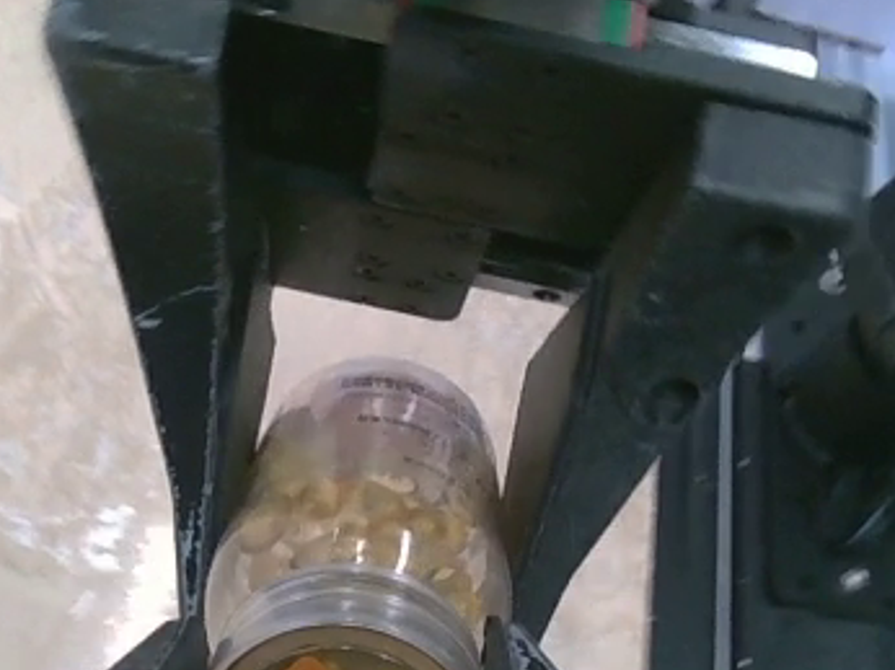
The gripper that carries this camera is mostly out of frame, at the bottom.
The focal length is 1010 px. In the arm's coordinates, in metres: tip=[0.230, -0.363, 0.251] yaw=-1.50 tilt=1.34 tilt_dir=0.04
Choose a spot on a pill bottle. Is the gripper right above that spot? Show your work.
Pill bottle: at (358, 585)
Where the gripper would land: (343, 650)
Offset right in the picture ≈ 0.000 m
Offset up in the picture ≈ 0.004 m
Picture right, in the arm's axes = (cos(yaw), sin(yaw)) = (cos(-1.50), sin(-1.50)) = (0.071, -0.997)
Picture up, in the arm's axes = (-sin(yaw), cos(yaw)) = (0.997, 0.071)
Move = offset right * picture right + offset up * picture up = 0.000 * (0.071, -0.997) + 0.004 * (0.997, 0.071) = (0.004, 0.000) m
New position = tip + move = (0.230, -0.363) + (0.004, 0.000) = (0.234, -0.363) m
Distance to move = sqrt(0.004^2 + 0.000^2) = 0.004 m
Lined up (within 0.02 m)? 0.004 < 0.02, so yes
